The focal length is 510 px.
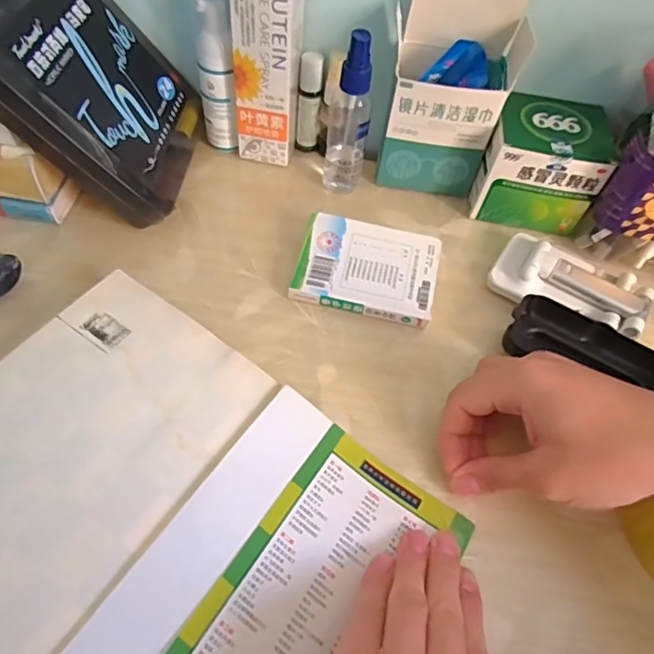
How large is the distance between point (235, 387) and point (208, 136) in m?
0.254

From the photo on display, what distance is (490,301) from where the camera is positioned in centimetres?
38.4

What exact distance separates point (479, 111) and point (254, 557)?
0.336 m

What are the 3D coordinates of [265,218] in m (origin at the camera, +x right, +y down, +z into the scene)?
(-0.050, -0.088, 0.411)

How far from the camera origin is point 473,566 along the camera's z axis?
28.3 cm

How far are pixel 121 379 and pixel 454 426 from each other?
7.69 inches

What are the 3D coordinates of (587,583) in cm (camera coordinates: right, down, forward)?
(14.3, 14.1, 28.3)

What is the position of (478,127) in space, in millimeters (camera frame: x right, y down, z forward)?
(115, -152, 387)

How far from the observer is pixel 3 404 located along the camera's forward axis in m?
0.275

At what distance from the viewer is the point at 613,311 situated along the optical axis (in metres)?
0.366

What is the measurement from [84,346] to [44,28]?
21.1 centimetres

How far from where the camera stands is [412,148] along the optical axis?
410 mm

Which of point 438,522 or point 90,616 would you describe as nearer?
point 90,616

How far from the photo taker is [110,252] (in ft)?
1.268

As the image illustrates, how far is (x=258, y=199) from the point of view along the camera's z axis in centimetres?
42.2

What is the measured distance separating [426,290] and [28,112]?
28.3cm

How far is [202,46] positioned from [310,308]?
0.713ft

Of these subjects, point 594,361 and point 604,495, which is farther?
point 594,361

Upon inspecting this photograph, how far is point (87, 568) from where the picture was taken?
240mm

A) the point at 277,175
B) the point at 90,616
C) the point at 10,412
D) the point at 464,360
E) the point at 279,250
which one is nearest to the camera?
the point at 90,616

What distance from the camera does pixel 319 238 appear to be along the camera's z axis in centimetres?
37.8

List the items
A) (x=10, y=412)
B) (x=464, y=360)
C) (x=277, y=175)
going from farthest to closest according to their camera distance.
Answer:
(x=277, y=175) > (x=464, y=360) > (x=10, y=412)

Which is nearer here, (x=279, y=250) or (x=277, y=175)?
(x=279, y=250)
